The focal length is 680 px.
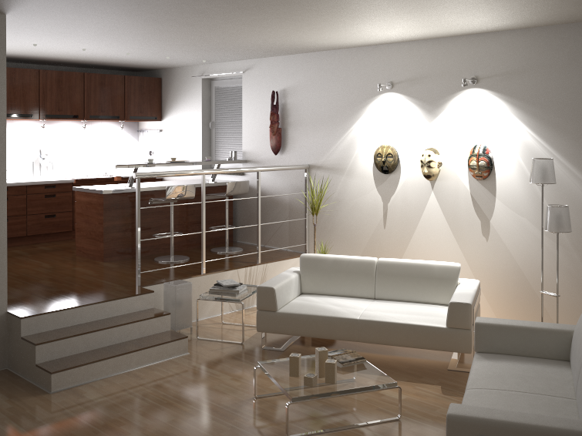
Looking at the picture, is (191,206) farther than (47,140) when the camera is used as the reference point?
No

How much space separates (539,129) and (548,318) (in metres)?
1.65

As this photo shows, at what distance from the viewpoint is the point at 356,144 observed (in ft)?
24.0

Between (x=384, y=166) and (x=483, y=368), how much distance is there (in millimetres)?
3116

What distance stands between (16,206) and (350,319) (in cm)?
495

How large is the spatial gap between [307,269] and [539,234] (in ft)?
6.83

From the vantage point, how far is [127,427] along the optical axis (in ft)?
14.7

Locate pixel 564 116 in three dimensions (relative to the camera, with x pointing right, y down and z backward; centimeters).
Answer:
(234, -86, -568)

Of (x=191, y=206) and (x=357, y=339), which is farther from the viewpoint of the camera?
(x=191, y=206)

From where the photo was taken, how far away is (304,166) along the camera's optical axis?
25.6ft

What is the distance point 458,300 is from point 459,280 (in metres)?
0.76

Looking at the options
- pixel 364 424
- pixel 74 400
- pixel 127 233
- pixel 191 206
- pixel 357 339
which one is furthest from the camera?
pixel 191 206

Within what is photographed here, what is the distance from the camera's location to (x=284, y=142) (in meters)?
8.10

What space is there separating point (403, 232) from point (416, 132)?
104cm

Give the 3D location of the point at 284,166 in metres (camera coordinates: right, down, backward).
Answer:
(-0.07, -0.58, -7.56)

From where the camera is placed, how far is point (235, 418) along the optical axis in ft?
15.1

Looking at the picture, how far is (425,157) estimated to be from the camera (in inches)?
259

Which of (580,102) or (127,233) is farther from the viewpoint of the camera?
(127,233)

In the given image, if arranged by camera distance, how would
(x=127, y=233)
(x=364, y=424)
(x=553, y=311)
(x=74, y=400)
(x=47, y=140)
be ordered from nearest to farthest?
(x=364, y=424), (x=74, y=400), (x=553, y=311), (x=127, y=233), (x=47, y=140)

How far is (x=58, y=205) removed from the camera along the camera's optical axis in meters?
8.86

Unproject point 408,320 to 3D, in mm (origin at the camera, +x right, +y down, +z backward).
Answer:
(925, 802, -5438)

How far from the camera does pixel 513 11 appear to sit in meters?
4.99

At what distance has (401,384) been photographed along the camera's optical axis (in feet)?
17.0
